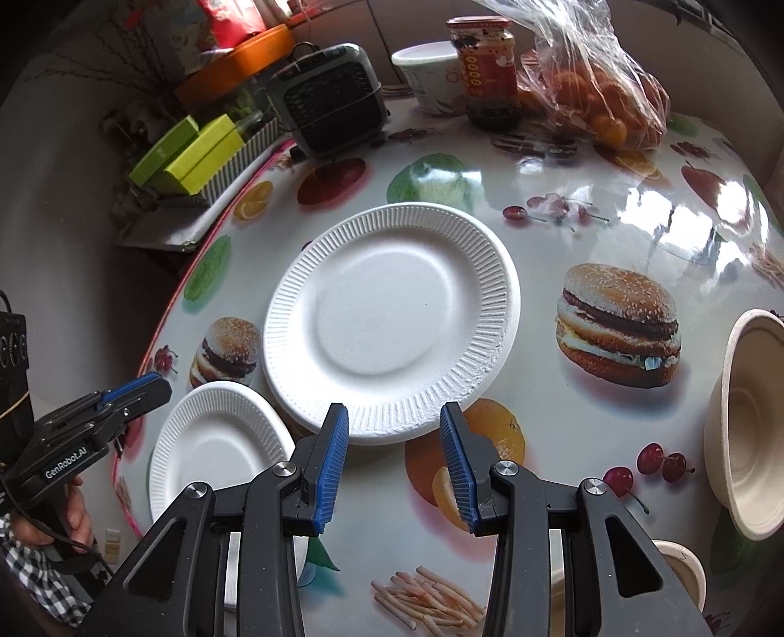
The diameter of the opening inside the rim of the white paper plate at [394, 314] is 0.159 metres.
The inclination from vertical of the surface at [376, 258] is 89 deg.
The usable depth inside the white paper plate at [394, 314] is 0.013 metres.
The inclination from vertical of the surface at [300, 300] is 68 deg.
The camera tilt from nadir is 33 deg.
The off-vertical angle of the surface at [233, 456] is 87 deg.
